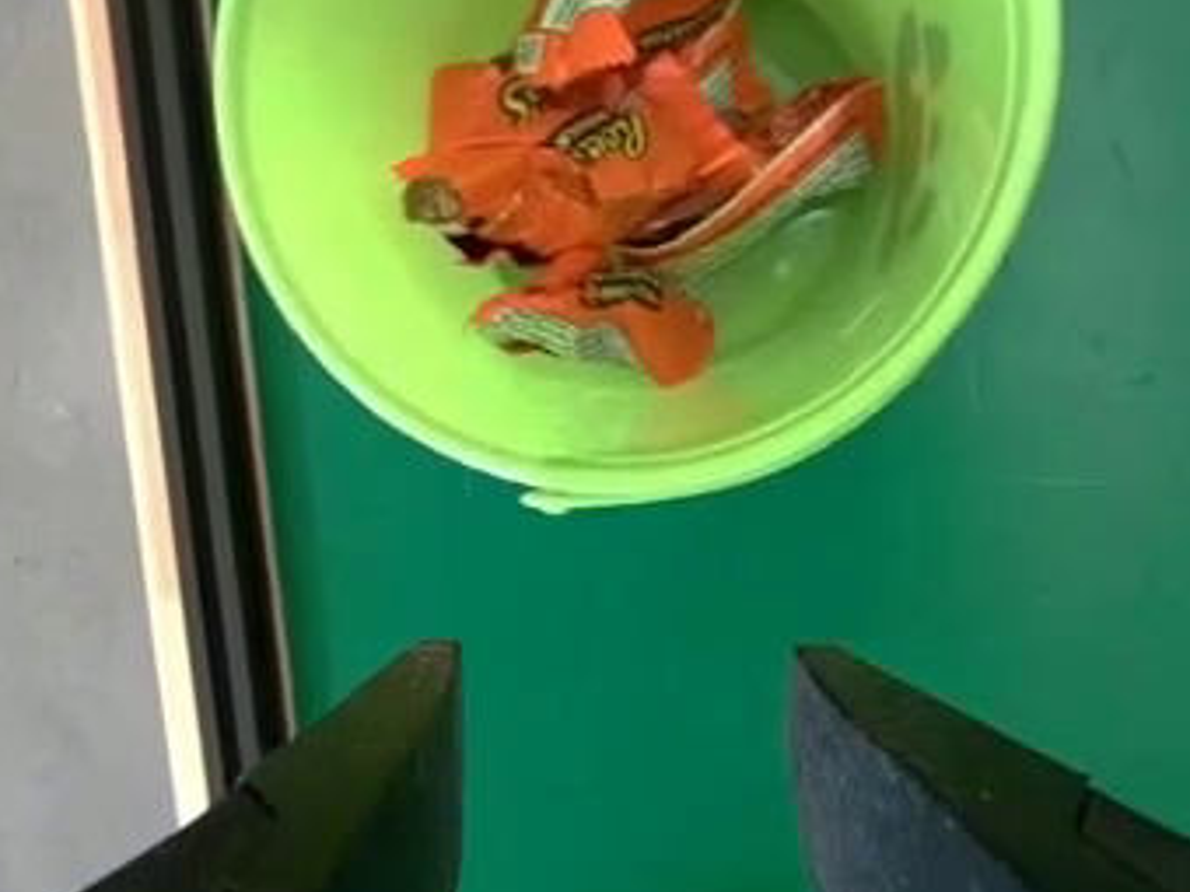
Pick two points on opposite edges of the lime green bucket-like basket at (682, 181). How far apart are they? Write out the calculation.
Actual size ≈ 14.1 cm
Edge pixels: (229, 181), (1030, 181)
Apparent size = 1030 - 229 = 801 px
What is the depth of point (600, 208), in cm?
26.4
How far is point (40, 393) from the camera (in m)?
1.30
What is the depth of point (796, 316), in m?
0.30
